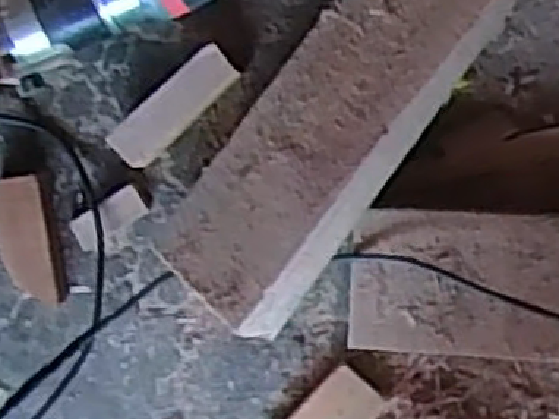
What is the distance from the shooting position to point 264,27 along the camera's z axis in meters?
0.90

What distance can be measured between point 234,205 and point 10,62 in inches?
8.52

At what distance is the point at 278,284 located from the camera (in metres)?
0.83

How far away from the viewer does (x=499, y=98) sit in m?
0.90

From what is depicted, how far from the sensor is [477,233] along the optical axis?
2.808 ft

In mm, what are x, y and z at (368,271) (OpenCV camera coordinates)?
(74, 52, 874)

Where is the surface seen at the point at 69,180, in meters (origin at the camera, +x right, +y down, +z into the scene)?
(-0.185, -0.025, 0.939)

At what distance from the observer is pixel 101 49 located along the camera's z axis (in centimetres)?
92.9

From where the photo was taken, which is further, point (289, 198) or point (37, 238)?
point (37, 238)

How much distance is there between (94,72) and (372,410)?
1.269 feet

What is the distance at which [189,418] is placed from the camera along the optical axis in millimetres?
956

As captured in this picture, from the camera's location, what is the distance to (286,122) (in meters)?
0.85

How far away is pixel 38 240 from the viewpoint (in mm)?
929

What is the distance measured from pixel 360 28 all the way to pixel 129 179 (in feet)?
0.80

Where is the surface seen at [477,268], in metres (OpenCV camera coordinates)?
(0.163, 0.049, 0.857)

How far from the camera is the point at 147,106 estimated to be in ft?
2.93

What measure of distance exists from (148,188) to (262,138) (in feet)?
0.42

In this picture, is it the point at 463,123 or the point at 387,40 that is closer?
the point at 387,40

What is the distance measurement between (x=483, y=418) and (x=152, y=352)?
0.30 meters

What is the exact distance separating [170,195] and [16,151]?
0.14m
